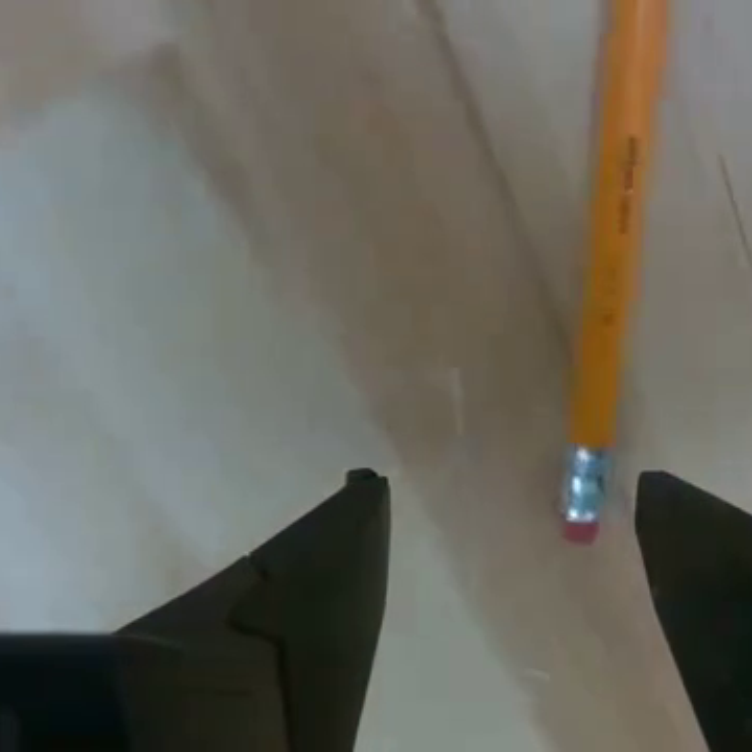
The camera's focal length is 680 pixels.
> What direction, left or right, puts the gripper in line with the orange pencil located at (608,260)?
Right
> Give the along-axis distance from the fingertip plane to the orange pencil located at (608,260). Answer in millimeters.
About 8mm
